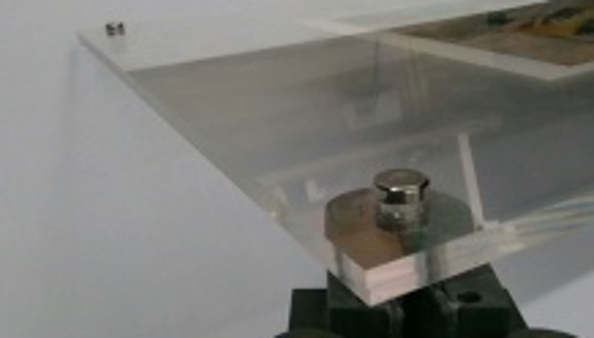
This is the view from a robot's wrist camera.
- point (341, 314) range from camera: 3.1in
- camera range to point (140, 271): 7.2in
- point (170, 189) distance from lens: 8.2in
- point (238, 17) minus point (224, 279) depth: 4.8in
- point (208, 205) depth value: 8.0in
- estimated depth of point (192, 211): 8.0in
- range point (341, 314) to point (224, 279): 4.2in
